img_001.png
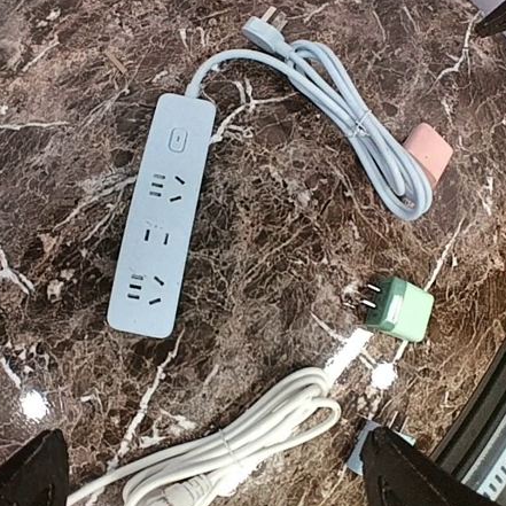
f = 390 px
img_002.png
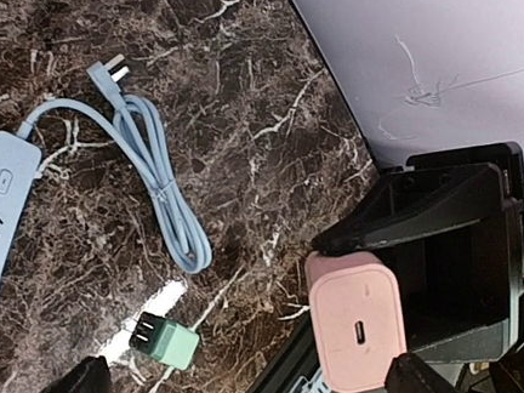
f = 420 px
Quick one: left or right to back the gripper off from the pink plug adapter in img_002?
left

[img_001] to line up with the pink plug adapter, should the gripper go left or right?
right

